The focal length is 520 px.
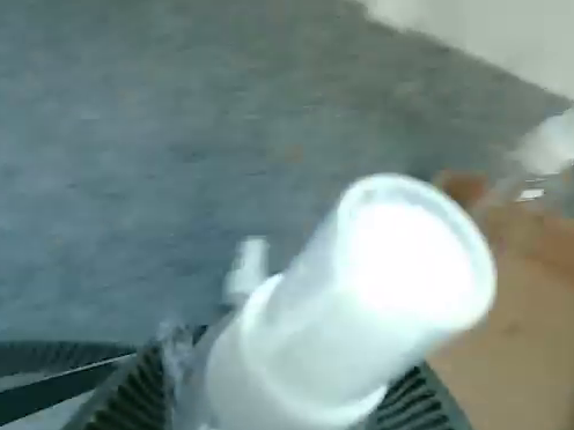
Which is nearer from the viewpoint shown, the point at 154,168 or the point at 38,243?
the point at 38,243

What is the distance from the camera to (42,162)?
0.396m

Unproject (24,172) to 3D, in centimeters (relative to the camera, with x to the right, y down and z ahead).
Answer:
(-19.3, -3.1, 39.1)

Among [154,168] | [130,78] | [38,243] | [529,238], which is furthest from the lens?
[130,78]

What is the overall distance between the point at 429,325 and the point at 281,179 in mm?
319

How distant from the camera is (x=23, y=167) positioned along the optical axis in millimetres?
395

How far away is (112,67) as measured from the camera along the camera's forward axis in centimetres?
45.5

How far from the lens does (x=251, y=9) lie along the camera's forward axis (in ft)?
1.618

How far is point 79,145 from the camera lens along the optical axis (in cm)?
40.5

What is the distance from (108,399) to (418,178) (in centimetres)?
31.8

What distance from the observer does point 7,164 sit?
0.397 meters

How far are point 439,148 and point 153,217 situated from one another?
0.215 m

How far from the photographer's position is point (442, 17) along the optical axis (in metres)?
0.447

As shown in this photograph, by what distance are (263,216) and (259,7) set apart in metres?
0.235

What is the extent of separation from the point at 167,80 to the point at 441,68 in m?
0.229

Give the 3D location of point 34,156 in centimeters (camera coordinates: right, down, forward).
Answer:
(-19.0, -4.4, 40.0)

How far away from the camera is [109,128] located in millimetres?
414

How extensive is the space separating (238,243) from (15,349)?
0.191m

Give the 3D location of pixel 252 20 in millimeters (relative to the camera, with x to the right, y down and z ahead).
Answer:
(-31, -177, 484)

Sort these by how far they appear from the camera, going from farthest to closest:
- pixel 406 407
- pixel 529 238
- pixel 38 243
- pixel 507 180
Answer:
pixel 38 243
pixel 529 238
pixel 507 180
pixel 406 407

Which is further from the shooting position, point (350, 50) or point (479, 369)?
point (350, 50)

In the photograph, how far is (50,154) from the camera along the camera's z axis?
401 mm

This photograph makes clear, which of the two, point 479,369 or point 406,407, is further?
point 479,369
